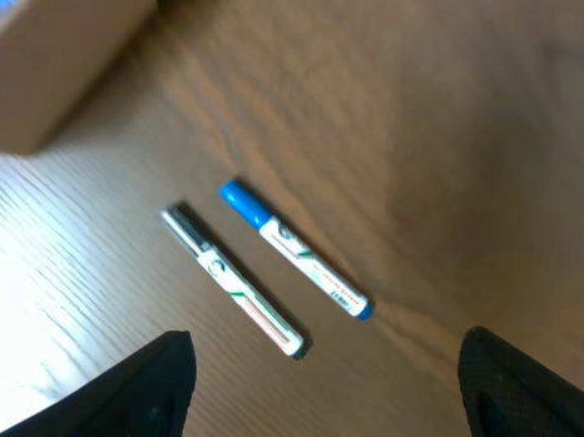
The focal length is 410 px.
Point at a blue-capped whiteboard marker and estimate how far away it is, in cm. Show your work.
Pixel: (236, 194)
Edge pixels: (224, 185), (369, 317)
Size in the image = √((369 − 224)² + (317 − 185)²) = 196 px
Physical size ≈ 14.0 cm
Distance = focal length × physical size ÷ size in the image = 410 × 14.0 ÷ 196 = 29.3 cm
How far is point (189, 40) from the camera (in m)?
0.274
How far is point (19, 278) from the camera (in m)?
0.258
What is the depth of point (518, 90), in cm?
32.9
